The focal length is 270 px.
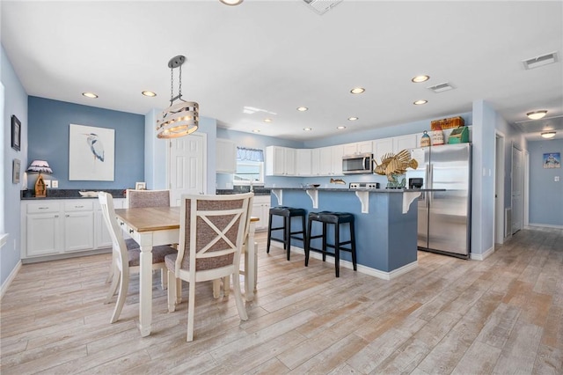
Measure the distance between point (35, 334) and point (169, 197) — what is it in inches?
75.6

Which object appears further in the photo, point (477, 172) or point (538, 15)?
point (477, 172)

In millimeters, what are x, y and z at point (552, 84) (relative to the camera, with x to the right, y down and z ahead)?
(3158, -1207, 3182)

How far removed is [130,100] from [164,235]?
2963 mm

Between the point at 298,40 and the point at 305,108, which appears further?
the point at 305,108

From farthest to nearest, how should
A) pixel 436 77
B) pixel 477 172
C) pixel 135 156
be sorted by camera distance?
pixel 135 156 → pixel 477 172 → pixel 436 77

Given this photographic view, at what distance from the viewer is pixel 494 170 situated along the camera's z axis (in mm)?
4383

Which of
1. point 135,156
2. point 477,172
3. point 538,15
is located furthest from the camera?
point 135,156

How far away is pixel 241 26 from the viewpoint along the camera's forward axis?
2.14 m

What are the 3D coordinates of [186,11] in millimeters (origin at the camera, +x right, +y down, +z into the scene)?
(-688, -1264, 1964)

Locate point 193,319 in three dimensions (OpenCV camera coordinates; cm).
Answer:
(-59, 88, 183)

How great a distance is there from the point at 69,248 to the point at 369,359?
4.15 meters

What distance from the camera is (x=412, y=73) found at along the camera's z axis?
9.75ft

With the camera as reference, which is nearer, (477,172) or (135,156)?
(477,172)

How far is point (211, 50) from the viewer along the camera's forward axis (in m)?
2.51

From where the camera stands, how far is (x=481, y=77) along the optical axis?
306cm

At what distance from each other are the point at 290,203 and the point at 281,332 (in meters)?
2.66

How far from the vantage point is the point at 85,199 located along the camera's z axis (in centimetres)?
398

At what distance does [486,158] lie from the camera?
161 inches

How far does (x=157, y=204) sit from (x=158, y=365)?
2.25 metres

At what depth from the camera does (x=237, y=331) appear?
1938 mm

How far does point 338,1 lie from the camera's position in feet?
5.93

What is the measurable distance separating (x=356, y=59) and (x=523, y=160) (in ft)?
21.4
